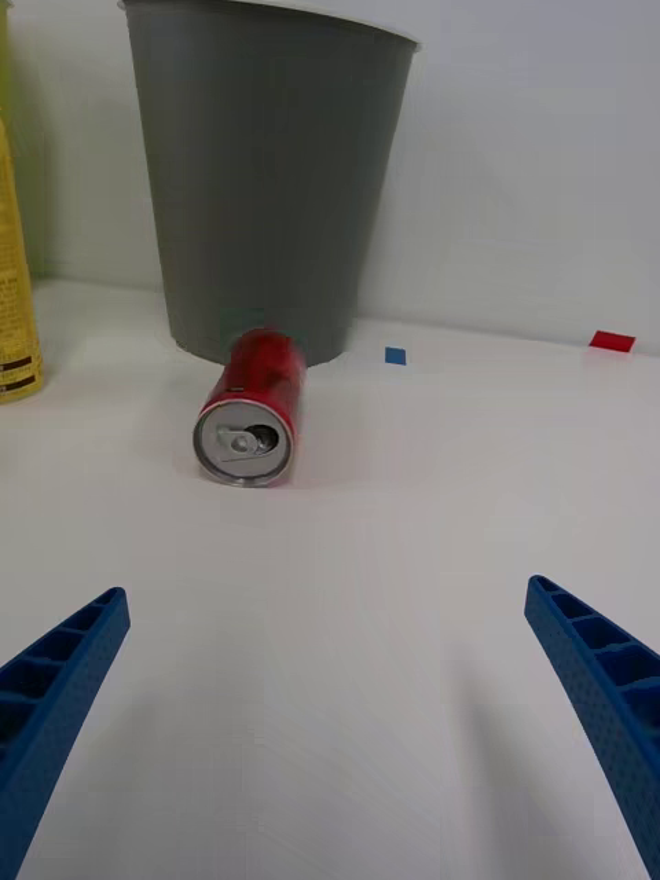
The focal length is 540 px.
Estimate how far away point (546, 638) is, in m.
0.137
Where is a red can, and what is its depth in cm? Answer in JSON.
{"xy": [250, 404], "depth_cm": 27.0}
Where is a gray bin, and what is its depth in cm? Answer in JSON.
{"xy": [268, 179], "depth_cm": 35.1}
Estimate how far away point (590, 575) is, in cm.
26.4
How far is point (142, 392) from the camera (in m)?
0.374
